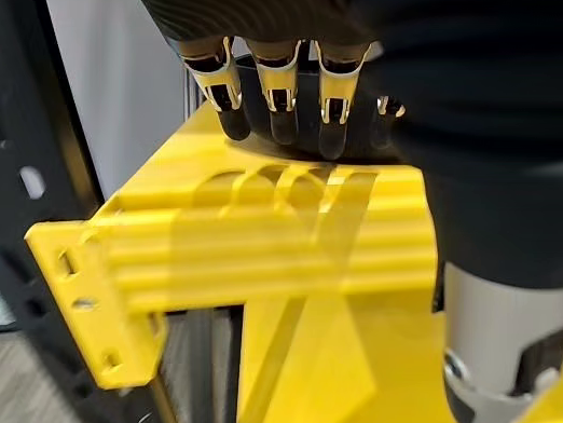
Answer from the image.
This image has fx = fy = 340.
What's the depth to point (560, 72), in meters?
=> about 0.041 meters
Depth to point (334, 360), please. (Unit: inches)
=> about 17.2 inches
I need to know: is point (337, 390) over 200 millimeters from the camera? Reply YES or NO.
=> YES
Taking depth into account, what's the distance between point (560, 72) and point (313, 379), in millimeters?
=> about 441 millimeters
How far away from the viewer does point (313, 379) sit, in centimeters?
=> about 41.8 centimeters
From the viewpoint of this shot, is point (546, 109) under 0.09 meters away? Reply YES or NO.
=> YES
